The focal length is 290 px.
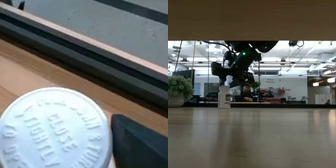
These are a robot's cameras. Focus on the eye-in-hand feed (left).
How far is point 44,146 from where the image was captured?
0.323 feet

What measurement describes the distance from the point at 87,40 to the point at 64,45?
25 mm

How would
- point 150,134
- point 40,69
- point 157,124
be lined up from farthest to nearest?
point 40,69 > point 157,124 > point 150,134

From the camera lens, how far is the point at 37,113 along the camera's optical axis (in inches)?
4.17

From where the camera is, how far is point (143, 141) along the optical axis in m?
0.086

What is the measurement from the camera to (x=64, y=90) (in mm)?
114

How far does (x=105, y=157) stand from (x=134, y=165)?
0.011 m

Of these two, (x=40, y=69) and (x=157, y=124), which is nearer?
(x=157, y=124)

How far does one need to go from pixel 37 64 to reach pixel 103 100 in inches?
2.54

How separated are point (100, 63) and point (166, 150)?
15.1 centimetres

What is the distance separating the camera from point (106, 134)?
10.3 cm

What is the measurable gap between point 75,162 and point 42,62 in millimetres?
161

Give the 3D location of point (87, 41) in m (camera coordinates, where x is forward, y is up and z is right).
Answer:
(0.248, 0.036, 0.002)

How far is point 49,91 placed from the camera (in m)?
0.113

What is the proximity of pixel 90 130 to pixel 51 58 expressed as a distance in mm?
154

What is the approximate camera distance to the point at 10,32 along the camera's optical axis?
0.251m

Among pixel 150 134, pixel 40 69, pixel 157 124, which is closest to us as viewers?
pixel 150 134

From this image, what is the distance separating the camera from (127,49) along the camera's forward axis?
1.295 metres

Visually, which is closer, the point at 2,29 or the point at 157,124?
the point at 157,124

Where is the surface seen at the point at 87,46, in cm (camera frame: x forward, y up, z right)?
(23.7, 3.0, 0.2)

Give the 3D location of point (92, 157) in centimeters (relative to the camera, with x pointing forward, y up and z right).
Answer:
(9.8, -2.4, 0.2)

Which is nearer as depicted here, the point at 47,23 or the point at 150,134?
the point at 150,134

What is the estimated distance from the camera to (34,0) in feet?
4.818
